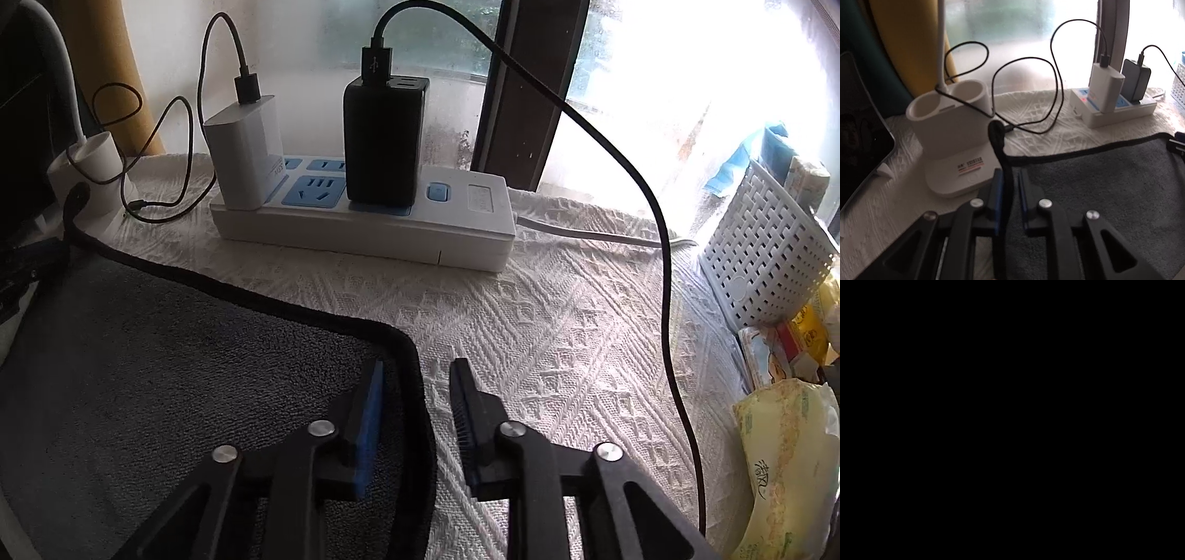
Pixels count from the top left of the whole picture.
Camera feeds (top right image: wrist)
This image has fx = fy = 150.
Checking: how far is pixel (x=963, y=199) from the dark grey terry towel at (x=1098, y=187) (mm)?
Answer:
136 mm
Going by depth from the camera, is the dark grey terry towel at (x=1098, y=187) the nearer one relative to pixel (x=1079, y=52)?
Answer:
yes
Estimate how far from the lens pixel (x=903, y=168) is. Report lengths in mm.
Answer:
163 mm
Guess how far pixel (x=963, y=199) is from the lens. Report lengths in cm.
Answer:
14.0 cm
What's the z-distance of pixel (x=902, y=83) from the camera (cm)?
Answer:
18.5 cm
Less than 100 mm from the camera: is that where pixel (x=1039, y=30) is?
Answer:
no
